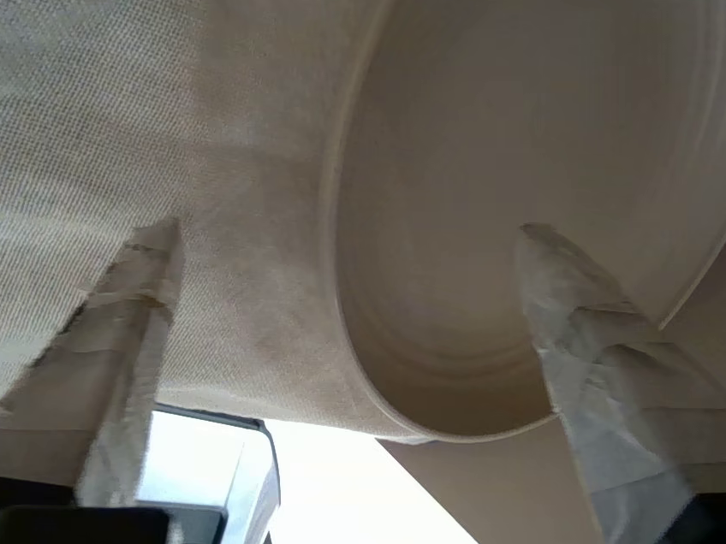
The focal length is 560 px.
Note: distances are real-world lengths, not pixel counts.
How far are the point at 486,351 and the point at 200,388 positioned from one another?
0.10 m

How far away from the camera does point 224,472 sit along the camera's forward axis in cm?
51.0

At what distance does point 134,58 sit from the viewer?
10.4 cm

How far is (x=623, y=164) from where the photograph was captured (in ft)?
0.70

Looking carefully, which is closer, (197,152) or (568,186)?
(197,152)

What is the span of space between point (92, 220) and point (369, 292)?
0.282 feet

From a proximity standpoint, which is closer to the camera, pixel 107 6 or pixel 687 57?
pixel 107 6

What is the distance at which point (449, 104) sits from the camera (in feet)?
0.55

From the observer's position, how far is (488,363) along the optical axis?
0.677 ft

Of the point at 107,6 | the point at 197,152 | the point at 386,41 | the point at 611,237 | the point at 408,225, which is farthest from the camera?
the point at 611,237

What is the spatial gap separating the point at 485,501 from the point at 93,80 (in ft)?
0.84

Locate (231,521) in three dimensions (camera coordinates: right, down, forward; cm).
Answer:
(-13.3, 25.2, 55.0)

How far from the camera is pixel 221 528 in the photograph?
54.5cm

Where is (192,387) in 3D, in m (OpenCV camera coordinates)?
(-0.048, 0.033, 0.152)

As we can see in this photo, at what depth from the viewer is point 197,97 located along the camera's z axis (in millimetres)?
115

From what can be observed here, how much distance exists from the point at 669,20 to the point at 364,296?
0.14m

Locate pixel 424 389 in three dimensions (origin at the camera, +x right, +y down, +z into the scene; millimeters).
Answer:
(20, 39, 189)

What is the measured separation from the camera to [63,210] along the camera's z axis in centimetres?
11.1

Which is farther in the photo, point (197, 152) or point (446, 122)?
point (446, 122)

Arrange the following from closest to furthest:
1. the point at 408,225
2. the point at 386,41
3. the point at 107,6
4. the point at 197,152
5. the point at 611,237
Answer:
1. the point at 107,6
2. the point at 197,152
3. the point at 386,41
4. the point at 408,225
5. the point at 611,237

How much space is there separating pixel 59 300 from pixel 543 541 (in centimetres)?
23.1

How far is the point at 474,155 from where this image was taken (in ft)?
0.58

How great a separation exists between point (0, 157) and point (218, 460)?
1.475 ft
